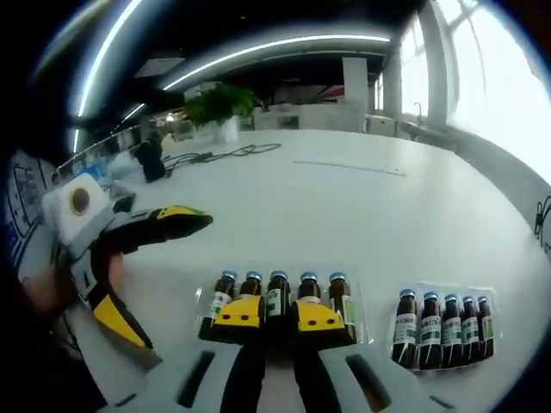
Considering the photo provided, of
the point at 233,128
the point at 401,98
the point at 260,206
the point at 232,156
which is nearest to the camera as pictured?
the point at 260,206

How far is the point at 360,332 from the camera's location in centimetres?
11.1

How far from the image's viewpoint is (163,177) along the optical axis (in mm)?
489

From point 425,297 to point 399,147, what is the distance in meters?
0.678

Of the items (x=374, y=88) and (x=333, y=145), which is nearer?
(x=333, y=145)

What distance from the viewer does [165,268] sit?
18.0 cm

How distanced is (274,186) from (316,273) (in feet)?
0.696

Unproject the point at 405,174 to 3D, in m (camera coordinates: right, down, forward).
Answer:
(0.288, -0.091, 0.365)

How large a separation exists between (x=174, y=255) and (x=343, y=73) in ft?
17.581

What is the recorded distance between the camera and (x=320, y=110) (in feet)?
3.655

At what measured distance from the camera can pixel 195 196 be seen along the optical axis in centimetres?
33.8

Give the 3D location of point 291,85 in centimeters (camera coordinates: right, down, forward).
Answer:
(15.5, -341.5, 406.2)

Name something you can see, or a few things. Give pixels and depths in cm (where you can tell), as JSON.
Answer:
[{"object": "medicine bottle", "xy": [276, 297], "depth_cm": 10.7}, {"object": "clear box", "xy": [204, 301]}]

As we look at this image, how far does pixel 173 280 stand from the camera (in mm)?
164

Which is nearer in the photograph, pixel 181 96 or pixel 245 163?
pixel 245 163

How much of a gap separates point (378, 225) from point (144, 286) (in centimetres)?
30.5

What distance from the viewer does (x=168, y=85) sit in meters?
3.420

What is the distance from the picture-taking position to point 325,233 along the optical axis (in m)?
0.218
